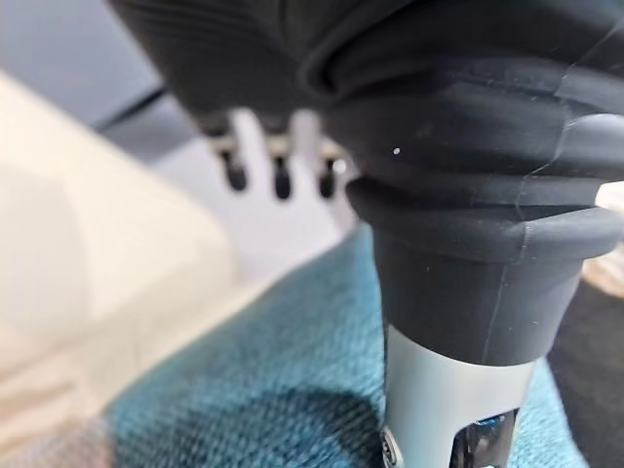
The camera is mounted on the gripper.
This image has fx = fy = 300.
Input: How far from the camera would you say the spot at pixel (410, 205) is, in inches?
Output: In camera coordinates, the spot at pixel (410, 205) has a depth of 3 inches.
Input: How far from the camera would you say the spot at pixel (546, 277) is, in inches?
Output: In camera coordinates, the spot at pixel (546, 277) has a depth of 3 inches.
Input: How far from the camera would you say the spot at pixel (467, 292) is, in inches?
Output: In camera coordinates, the spot at pixel (467, 292) has a depth of 3 inches.
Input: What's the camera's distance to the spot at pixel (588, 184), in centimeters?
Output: The distance from the camera to the spot at pixel (588, 184) is 6 centimeters.
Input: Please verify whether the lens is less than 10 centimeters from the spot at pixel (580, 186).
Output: Yes.
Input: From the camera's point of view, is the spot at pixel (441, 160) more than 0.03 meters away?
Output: Yes.
